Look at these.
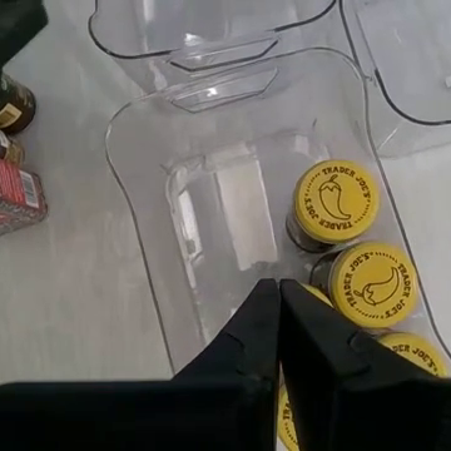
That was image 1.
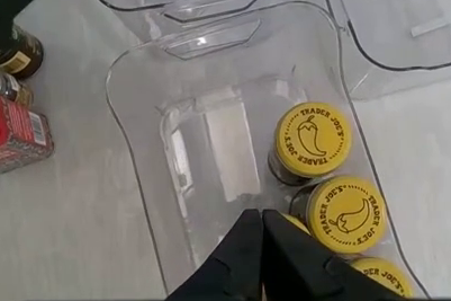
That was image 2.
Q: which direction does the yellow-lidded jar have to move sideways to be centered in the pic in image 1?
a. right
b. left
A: b
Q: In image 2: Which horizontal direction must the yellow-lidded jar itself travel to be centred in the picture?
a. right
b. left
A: b
